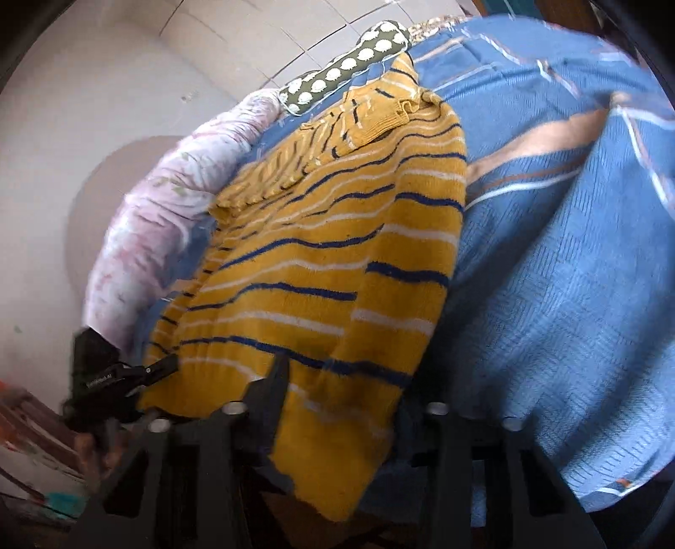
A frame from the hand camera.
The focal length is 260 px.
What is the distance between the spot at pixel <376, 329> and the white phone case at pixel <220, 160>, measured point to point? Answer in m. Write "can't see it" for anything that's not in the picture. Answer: can't see it
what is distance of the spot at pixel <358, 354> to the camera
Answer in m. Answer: 0.095 m.
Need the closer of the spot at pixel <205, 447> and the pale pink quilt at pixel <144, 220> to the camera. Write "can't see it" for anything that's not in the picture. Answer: The spot at pixel <205, 447>.
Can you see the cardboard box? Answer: No.
